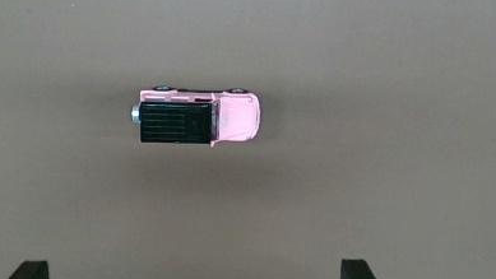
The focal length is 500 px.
[request] What's the small pink jeep toy's width?
[reply] approximately 5.4cm
[request] The small pink jeep toy — real length?
[reply] approximately 13.0cm
[request] How far off is the small pink jeep toy from whoever took this picture?
[reply] approximately 48.7cm
